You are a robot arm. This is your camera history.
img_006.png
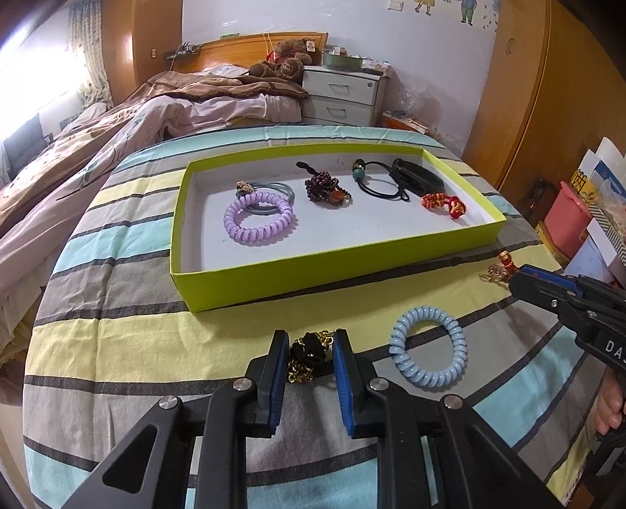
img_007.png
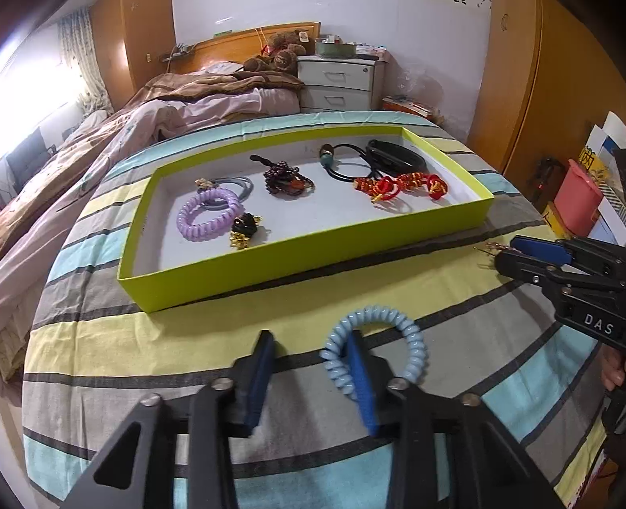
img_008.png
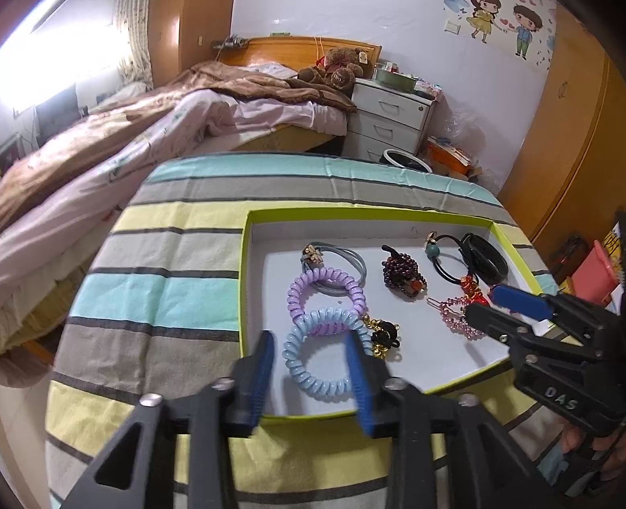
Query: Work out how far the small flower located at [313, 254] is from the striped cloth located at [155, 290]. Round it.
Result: Around 5 inches, point to point.
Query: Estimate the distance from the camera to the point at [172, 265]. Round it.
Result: Roughly 7 inches from the viewpoint.
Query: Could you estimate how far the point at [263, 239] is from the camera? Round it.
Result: The depth is 8 inches.
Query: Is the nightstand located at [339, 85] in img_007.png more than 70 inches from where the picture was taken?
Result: no
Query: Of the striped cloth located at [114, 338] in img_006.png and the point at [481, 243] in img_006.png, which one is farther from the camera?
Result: It would be the point at [481, 243] in img_006.png.
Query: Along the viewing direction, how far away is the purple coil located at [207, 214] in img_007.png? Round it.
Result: The depth is 8 inches.
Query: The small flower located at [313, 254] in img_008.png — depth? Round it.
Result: 7 inches or so.
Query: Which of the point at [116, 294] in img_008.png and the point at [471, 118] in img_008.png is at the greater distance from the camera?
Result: The point at [471, 118] in img_008.png is further away.
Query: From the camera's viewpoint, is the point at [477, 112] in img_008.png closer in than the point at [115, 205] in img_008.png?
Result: no
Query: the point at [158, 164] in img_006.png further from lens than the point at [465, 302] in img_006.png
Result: yes
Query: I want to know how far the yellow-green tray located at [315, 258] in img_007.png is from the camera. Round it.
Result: Its depth is about 6 inches.
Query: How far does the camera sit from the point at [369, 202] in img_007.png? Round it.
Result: Maybe 8 inches.
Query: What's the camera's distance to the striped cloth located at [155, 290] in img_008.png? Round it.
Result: That's 6 inches.
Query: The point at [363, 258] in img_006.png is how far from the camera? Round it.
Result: The depth is 6 inches.
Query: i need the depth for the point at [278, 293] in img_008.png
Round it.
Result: Its depth is about 7 inches.
